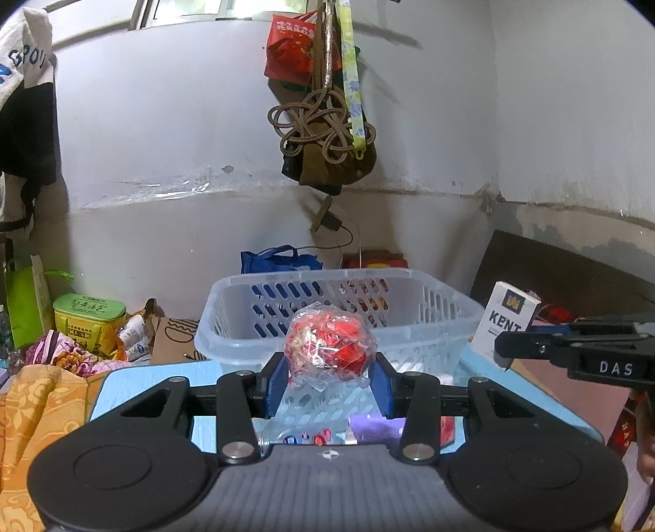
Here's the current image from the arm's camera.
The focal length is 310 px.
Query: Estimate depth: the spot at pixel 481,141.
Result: 114 centimetres
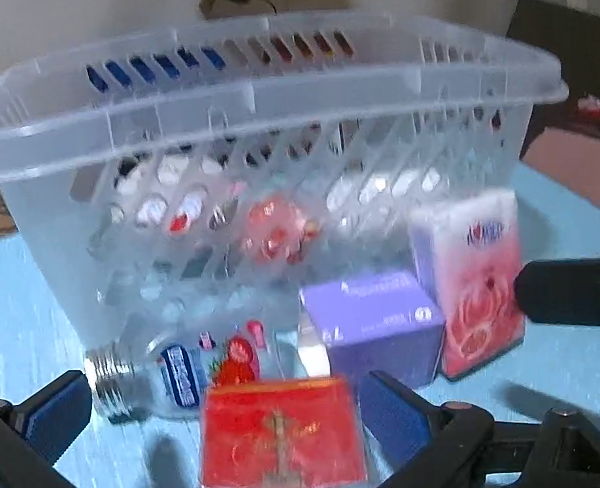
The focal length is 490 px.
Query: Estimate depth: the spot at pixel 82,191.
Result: 16 centimetres
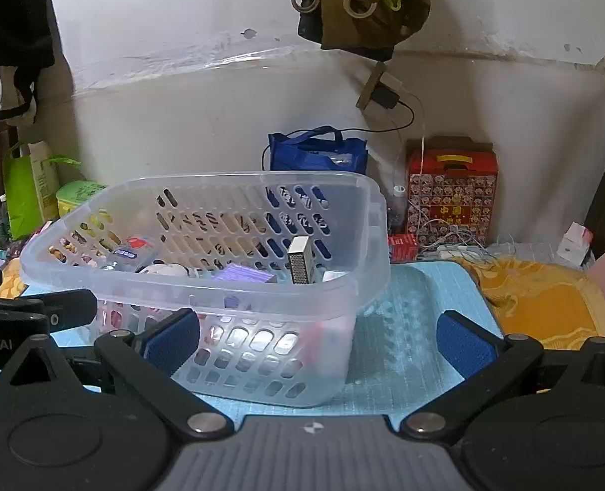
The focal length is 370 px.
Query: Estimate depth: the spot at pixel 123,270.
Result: 34 centimetres
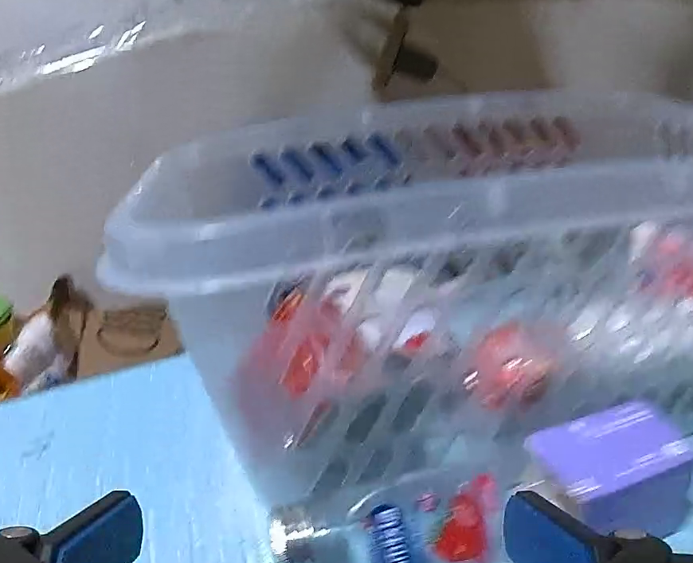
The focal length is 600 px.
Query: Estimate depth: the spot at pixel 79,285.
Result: 96 centimetres
